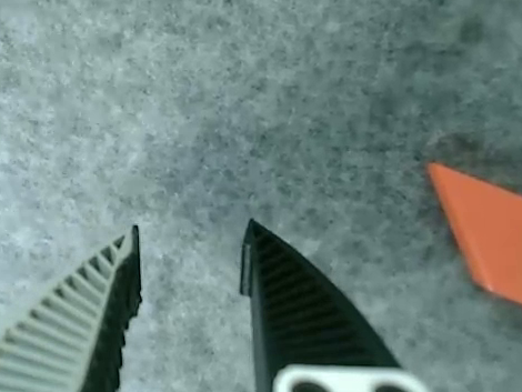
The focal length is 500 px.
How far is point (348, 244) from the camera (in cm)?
14.1
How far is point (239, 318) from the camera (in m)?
0.148
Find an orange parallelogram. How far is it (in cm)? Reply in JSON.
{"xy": [502, 242], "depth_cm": 12.4}
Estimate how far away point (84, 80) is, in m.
0.143
